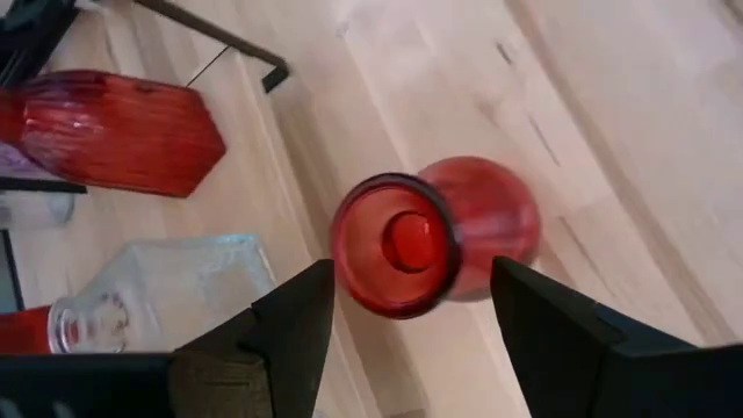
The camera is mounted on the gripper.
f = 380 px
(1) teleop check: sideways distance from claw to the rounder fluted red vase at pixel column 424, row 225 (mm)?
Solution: 3 mm to the right.
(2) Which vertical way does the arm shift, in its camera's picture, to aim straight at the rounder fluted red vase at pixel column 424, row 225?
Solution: Up.
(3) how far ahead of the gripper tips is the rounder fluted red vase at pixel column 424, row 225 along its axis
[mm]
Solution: 9 mm.
